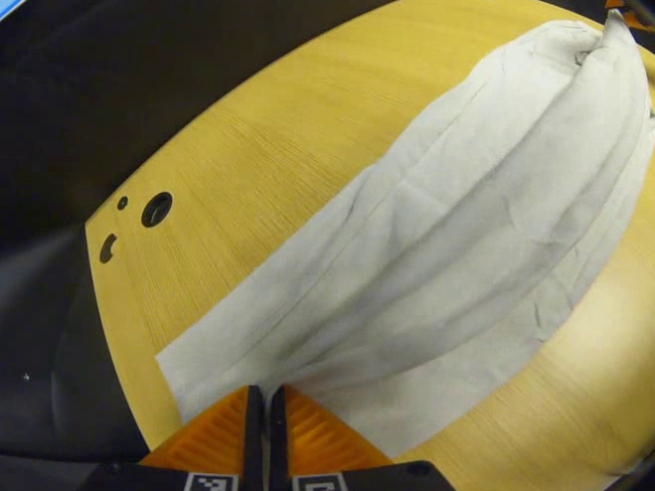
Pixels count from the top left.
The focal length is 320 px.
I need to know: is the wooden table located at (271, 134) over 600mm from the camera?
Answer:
no
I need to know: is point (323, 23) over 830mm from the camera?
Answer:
no
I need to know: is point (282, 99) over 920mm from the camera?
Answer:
no
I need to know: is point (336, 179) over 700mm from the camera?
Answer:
no
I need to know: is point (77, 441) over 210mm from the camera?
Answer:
yes
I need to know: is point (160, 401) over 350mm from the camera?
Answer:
no
